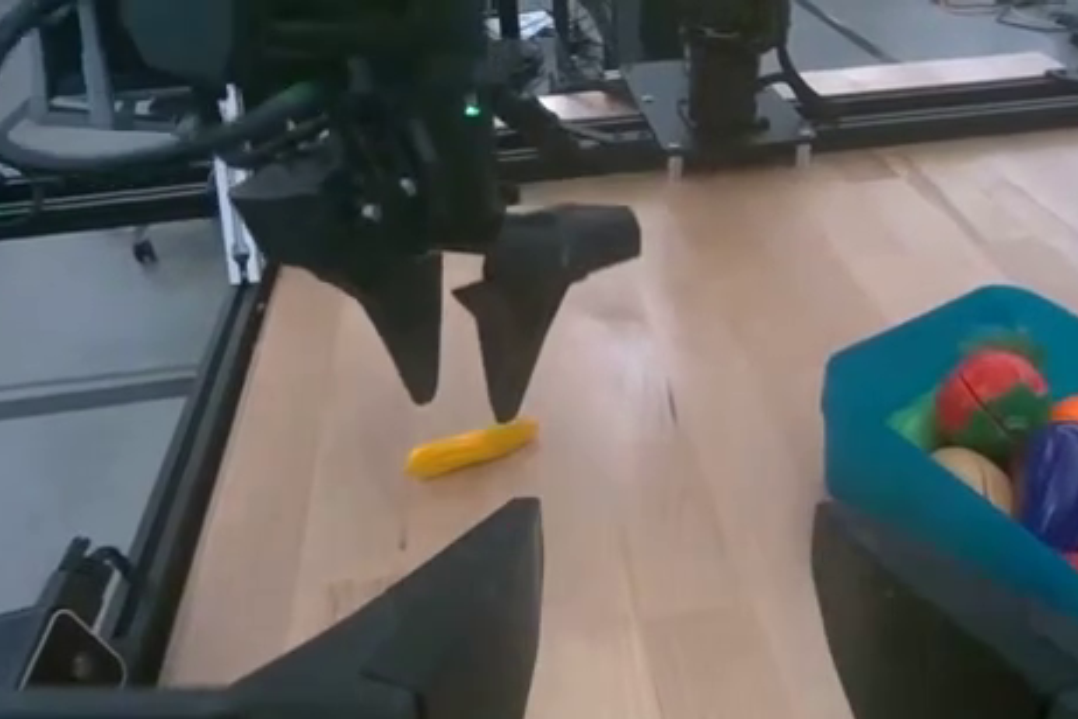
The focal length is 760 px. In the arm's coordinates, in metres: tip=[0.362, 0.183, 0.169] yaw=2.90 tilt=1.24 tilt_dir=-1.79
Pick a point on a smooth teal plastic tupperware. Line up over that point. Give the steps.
Smooth teal plastic tupperware: pixel (885, 477)
Where the gripper would land: below the picture
Error right in the picture ≈ 0.090 m
Error up in the picture ≈ 0.156 m
Picture right, in the arm's axes = (cos(yaw), sin(yaw)) = (cos(2.90), sin(2.90)) = (-0.971, 0.239)
Picture up, in the arm's axes = (-sin(yaw), cos(yaw)) = (-0.239, -0.971)
Move = error right × picture right + error up × picture up = 0.090 × (-0.971, 0.239) + 0.156 × (-0.239, -0.971) = (-0.125, -0.130) m
Target = tip + move = (0.362, 0.183) + (-0.125, -0.130) = (0.237, 0.053) m
Distance to move = √((-0.125)² + (-0.130)²) = 0.180 m
Already lined up (within 0.02 m)? 0.180 ≥ 0.02, so no
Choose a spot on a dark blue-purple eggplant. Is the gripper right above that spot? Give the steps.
Dark blue-purple eggplant: pixel (1067, 489)
Where the gripper would land: below the picture
Error right in the picture ≈ 0.149 m
Error up in the picture ≈ 0.129 m
Picture right, in the arm's axes = (cos(yaw), sin(yaw)) = (cos(2.90), sin(2.90)) = (-0.971, 0.239)
Picture up, in the arm's axes = (-sin(yaw), cos(yaw)) = (-0.239, -0.971)
Move = error right × picture right + error up × picture up = 0.149 × (-0.971, 0.239) + 0.129 × (-0.239, -0.971) = (-0.176, -0.090) m
Target = tip + move = (0.362, 0.183) + (-0.176, -0.090) = (0.186, 0.093) m
Distance to move = √((-0.176)² + (-0.090)²) = 0.198 m
Lined up (within 0.02 m)? 0.198 ≥ 0.02, so no
